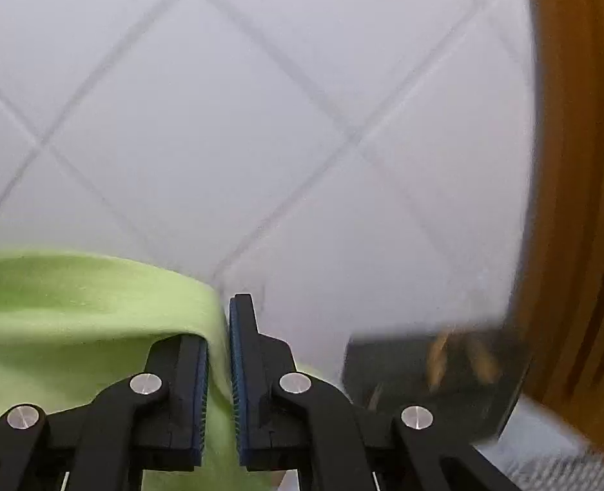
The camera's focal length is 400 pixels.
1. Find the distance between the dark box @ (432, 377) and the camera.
From the viewpoint of this photo, the dark box @ (432, 377) is 18 inches away.
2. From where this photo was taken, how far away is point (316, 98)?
The photo places point (316, 98) at a depth of 26 inches.
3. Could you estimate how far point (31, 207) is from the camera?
From the viewpoint of this photo, point (31, 207) is 26 inches away.
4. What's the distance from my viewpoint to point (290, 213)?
Seen from the camera, point (290, 213) lies at a depth of 29 inches.
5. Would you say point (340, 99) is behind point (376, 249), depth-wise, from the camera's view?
no
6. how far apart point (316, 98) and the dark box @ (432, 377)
The 3D distance between point (316, 98) and the dark box @ (432, 377) comes to 19 inches.
